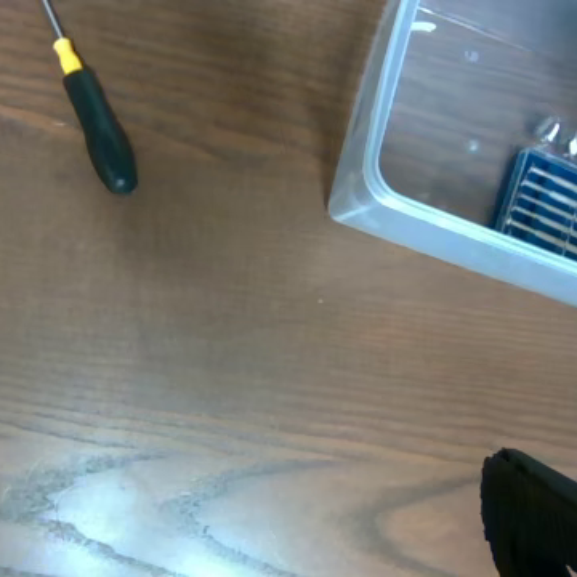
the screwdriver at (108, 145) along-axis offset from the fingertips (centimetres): 24.1
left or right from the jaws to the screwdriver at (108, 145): left
